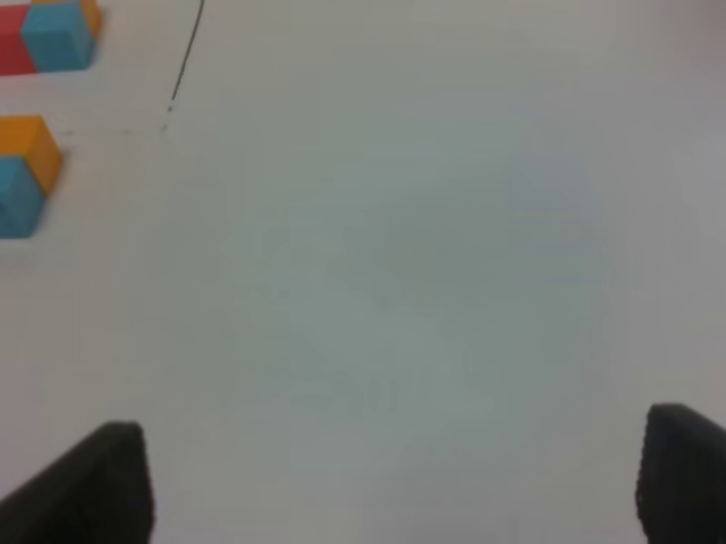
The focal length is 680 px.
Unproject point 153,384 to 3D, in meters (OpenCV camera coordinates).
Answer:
(-0.104, 0.054, 0.345)

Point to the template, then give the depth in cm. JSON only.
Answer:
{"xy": [52, 33], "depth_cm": 47.7}

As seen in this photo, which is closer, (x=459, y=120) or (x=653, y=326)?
(x=653, y=326)

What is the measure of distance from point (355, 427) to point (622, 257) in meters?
0.180

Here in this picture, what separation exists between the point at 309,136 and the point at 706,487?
1.269ft

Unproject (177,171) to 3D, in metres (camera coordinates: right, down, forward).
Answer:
(-0.117, -0.067, 0.438)

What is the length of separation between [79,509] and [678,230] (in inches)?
14.88

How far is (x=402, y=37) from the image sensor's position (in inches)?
20.44

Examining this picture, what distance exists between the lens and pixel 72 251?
40.0 cm

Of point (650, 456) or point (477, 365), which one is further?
point (477, 365)

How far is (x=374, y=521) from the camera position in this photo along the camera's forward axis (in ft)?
0.982

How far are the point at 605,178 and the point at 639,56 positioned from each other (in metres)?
0.133

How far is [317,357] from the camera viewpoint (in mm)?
351

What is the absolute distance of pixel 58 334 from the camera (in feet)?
1.197

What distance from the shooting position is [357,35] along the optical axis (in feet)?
1.716

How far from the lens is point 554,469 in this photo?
311 mm

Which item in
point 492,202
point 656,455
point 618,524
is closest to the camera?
point 656,455

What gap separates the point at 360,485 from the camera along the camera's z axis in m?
0.309
